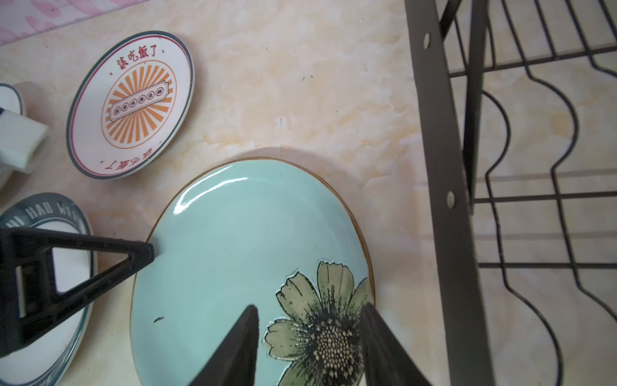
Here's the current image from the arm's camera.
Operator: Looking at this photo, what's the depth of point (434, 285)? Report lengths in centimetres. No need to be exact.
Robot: About 15 cm.
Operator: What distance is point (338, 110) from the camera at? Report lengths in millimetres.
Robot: Estimated at 203 mm.
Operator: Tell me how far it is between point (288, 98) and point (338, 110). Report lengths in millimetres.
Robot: approx 54 mm
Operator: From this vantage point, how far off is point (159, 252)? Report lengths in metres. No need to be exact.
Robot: It's roughly 0.19 m from the lens.
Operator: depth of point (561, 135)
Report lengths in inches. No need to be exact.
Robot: The camera is 6 in from point (561, 135).
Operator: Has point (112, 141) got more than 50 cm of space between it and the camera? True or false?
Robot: false
